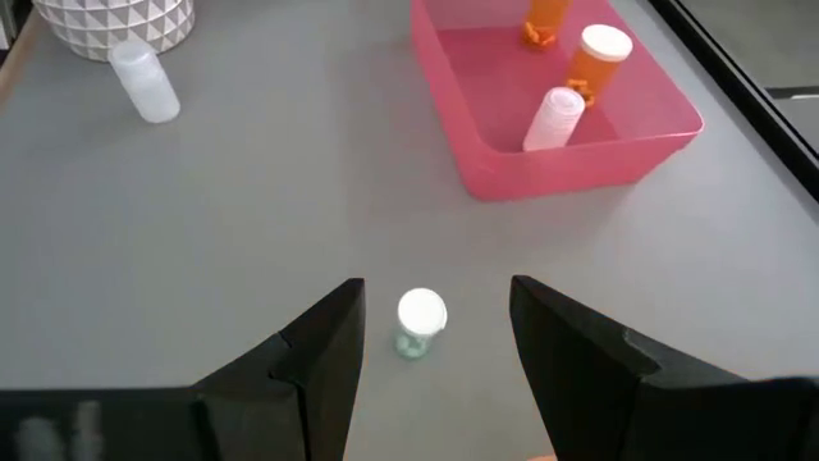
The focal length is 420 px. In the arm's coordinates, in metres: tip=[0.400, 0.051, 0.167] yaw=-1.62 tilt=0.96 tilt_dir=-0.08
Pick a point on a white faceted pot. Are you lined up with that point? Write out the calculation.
White faceted pot: pixel (115, 19)
Spot straight below the gripper: (413, 416)
Error right in the image: about -0.262 m
Error up in the image: about 0.306 m
Image right, in the arm's axes = (cos(yaw), sin(yaw)) = (cos(-1.62), sin(-1.62)) = (-0.049, -0.999)
Image up, in the arm's axes = (-sin(yaw), cos(yaw)) = (0.999, -0.049)
Move = error right * image right + error up * image up = -0.262 * (-0.049, -0.999) + 0.306 * (0.999, -0.049) = (0.319, 0.247) m
Goal = tip + move = (0.400, 0.051) + (0.319, 0.247) = (0.719, 0.298) m
Length of the move = sqrt(0.319^2 + 0.247^2) = 0.403 m
Lined up (within 0.02 m)? 0.403 >= 0.02, so no
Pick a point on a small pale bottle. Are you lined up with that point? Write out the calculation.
Small pale bottle: pixel (420, 319)
Spot straight below the gripper: (413, 416)
Error right in the image: about 0.000 m
Error up in the image: about 0.037 m
Image right, in the arm's axes = (cos(yaw), sin(yaw)) = (cos(-1.62), sin(-1.62)) = (-0.049, -0.999)
Image up, in the arm's axes = (-sin(yaw), cos(yaw)) = (0.999, -0.049)
Move = error right * image right + error up * image up = 0.000 * (-0.049, -0.999) + 0.037 * (0.999, -0.049) = (0.037, -0.002) m
Goal = tip + move = (0.400, 0.051) + (0.037, -0.002) = (0.437, 0.049) m
Length of the move = sqrt(0.037^2 + (-0.002)^2) = 0.037 m
Lined up (within 0.02 m)? 0.037 >= 0.02, so no
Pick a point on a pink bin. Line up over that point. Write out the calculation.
Pink bin: pixel (493, 87)
Spot straight below the gripper: (413, 416)
Error right in the image: about 0.082 m
Error up in the image: about 0.303 m
Image right, in the arm's axes = (cos(yaw), sin(yaw)) = (cos(-1.62), sin(-1.62)) = (-0.049, -0.999)
Image up, in the arm's axes = (-sin(yaw), cos(yaw)) = (0.999, -0.049)
Move = error right * image right + error up * image up = 0.082 * (-0.049, -0.999) + 0.303 * (0.999, -0.049) = (0.299, -0.097) m
Goal = tip + move = (0.400, 0.051) + (0.299, -0.097) = (0.699, -0.046) m
Length of the move = sqrt(0.299^2 + (-0.097)^2) = 0.314 m
Lined up before the move (within 0.02 m)? 0.314 >= 0.02, so no
